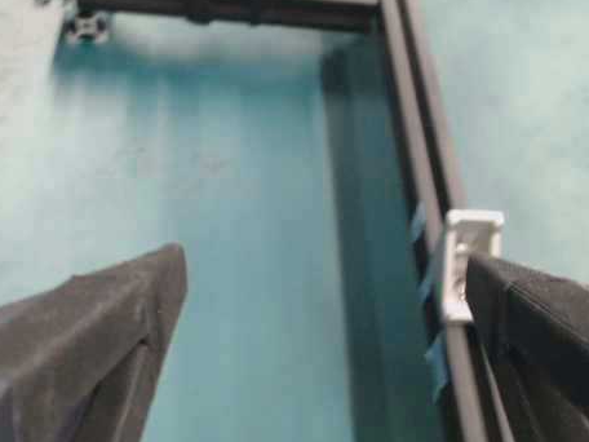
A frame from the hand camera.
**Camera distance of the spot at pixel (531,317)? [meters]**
0.123 meters or so.

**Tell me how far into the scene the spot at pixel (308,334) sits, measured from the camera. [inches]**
Roughly 12.6 inches.

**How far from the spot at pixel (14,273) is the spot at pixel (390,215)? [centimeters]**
About 16.0 centimeters.

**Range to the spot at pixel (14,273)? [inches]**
12.7 inches from the camera.

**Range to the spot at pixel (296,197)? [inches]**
Somewhere near 14.5 inches.

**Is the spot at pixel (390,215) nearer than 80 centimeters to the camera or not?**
Yes

